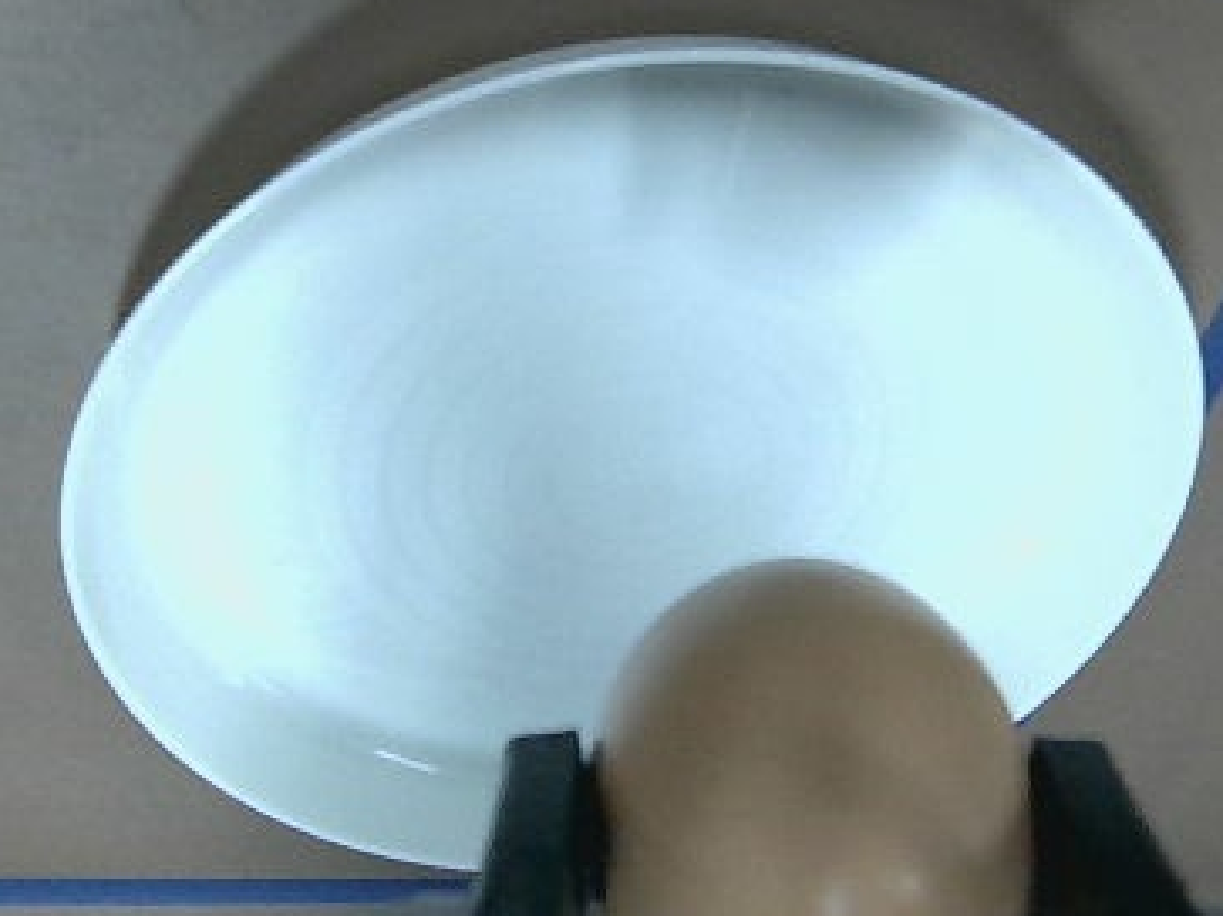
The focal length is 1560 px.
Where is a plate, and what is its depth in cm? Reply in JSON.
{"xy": [611, 324], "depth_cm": 24.6}
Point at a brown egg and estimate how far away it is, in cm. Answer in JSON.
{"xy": [813, 762], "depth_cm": 12.8}
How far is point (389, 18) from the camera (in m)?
0.212
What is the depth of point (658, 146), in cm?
22.6
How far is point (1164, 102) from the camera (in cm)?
24.0
